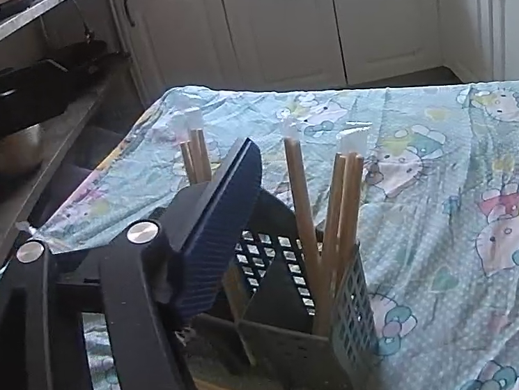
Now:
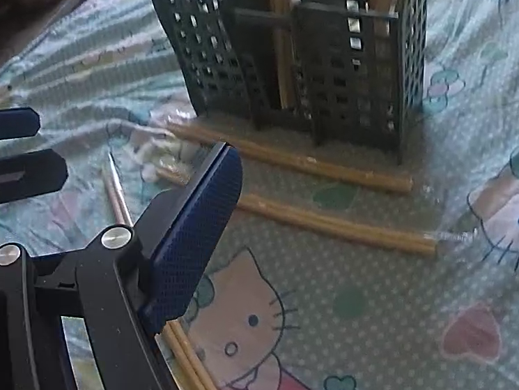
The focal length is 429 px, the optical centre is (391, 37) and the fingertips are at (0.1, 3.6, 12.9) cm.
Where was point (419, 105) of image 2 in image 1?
[375, 347]
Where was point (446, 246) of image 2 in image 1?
out of view
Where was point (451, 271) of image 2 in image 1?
out of view
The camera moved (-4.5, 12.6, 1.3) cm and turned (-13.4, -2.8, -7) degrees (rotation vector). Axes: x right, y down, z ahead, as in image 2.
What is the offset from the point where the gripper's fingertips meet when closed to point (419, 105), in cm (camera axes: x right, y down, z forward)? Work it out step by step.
Match in image 1: (375, 347)
Lens distortion: too large to triangulate
Depth ≈ 31.0 cm
Right of the camera = (x − centre x) × depth ÷ focal length = (419 − 391) × 31.0 ÷ 429 = 2.0 cm
Down from the camera = (y − centre y) × depth ÷ focal length = (105 − 37) × 31.0 ÷ 429 = 4.9 cm
Offset = (right, down, depth) − fingertips = (2.0, 4.9, 31.0) − (0.1, 3.6, 12.9) = (1.9, 1.3, 18.1) cm
Would the fingertips close on that exact spot? no
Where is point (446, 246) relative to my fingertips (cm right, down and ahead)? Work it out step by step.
Match in image 1: out of view, so can't triangulate
Depth ≈ 21.8 cm
Right of the camera ≈ 3.1 cm
Down from the camera ≈ 11.7 cm
Offset = (right, down, depth) − fingertips = (3.1, 11.7, 21.8) − (0.1, 3.6, 12.9) = (3.0, 8.1, 8.9) cm
Would the fingertips close on that exact spot? no
